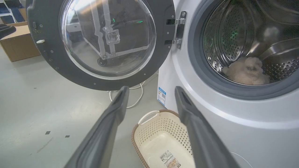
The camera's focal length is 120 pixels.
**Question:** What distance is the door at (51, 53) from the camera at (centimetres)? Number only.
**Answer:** 34.6

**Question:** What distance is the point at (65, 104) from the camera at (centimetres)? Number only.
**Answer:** 77.2

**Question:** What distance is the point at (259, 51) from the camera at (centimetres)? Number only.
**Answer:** 54.3

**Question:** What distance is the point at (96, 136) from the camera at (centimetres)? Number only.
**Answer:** 6.2

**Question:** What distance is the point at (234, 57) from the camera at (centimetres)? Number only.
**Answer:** 64.3

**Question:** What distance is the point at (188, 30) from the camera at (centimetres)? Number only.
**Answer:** 42.7

